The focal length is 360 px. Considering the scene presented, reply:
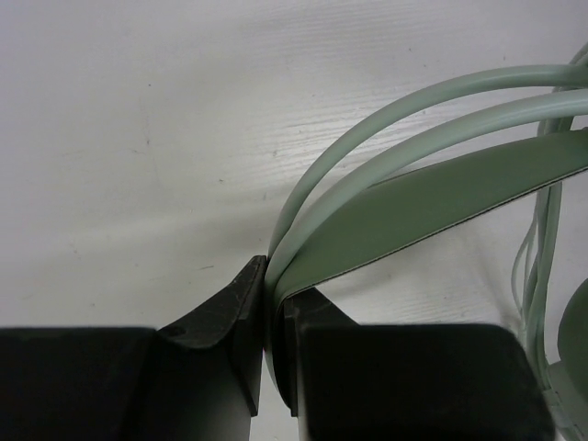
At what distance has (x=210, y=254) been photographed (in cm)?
26.9

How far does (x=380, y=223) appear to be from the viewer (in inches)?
4.21

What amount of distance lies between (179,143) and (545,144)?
8.88 inches

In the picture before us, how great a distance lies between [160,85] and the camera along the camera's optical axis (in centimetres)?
25.6

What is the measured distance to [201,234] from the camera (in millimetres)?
267

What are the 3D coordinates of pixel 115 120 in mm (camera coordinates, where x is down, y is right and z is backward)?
(-75, -130, -255)

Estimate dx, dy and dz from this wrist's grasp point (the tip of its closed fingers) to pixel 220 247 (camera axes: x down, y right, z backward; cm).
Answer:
(0.0, -5.1, -11.9)

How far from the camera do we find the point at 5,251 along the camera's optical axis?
0.839ft

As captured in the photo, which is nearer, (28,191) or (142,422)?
(142,422)

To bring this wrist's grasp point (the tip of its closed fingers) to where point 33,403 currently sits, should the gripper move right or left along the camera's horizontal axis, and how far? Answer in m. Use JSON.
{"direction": "left", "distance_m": 0.016}

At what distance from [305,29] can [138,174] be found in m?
0.161

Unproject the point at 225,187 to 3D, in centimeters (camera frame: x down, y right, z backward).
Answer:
(-2.8, -5.2, -26.5)

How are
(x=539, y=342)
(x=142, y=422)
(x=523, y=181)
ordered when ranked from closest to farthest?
1. (x=142, y=422)
2. (x=523, y=181)
3. (x=539, y=342)

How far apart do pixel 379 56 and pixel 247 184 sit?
137 mm

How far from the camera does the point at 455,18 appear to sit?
269 millimetres

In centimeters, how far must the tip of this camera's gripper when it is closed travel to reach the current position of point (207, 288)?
13.9

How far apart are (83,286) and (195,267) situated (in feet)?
0.272

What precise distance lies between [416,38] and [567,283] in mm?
232

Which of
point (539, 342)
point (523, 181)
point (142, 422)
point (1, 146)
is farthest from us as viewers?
point (539, 342)

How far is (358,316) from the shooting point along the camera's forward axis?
0.925ft

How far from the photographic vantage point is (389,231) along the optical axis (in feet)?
0.343

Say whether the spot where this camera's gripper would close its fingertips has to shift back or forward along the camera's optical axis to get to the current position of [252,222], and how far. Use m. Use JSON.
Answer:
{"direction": "forward", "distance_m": 0.120}

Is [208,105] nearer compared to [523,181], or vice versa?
[523,181]

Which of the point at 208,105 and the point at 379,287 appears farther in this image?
the point at 379,287

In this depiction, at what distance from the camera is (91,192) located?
0.258 metres

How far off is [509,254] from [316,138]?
0.593 feet

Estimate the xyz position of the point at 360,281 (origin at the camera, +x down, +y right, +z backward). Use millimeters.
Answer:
(43, 50, -280)
